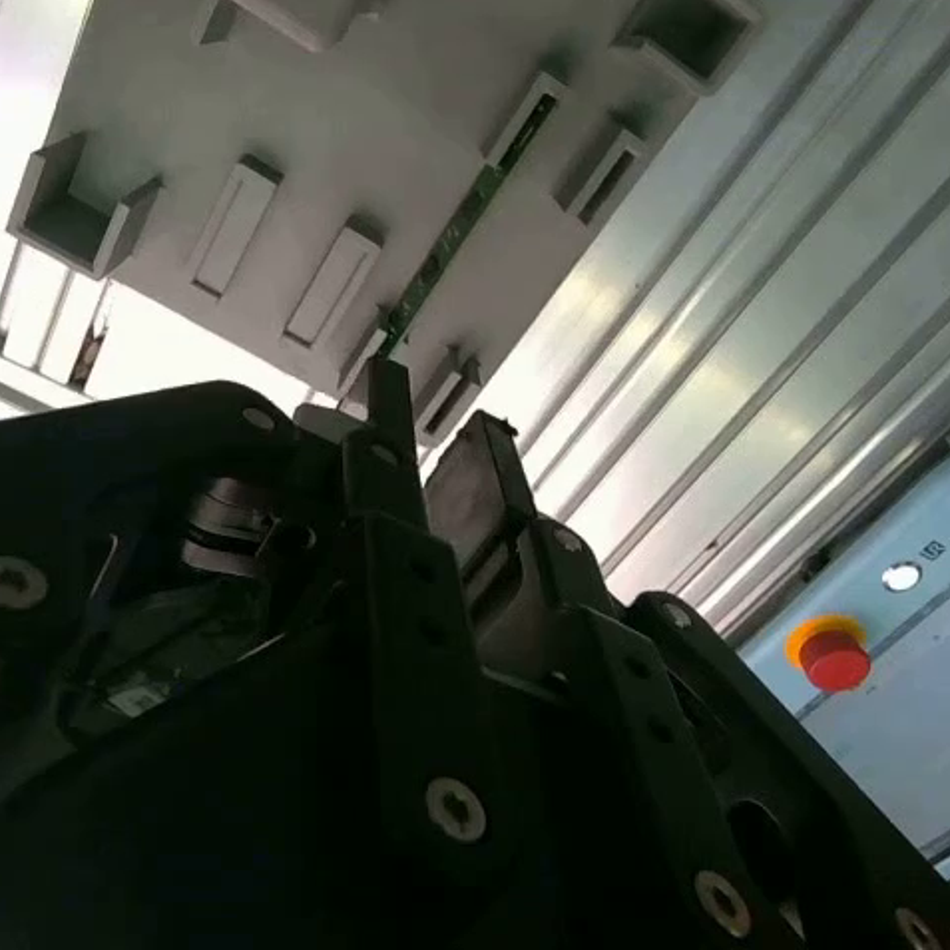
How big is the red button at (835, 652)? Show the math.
Actual span ≈ 2.8 cm
Endpoints: (835, 632), (835, 690)
Span in pixels = 690 - 632 = 58 px
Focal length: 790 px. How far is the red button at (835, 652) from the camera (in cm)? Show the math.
Depth = focal length * actual span / span in pixels = 790 * 2.8 / 58 = 38.1 cm
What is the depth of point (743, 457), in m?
0.376
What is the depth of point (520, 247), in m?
0.321
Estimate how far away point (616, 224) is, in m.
0.321
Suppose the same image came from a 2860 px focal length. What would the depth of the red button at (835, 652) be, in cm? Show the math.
Depth = focal length * actual span / span in pixels = 2860 * 2.8 / 58 = 138.1 cm
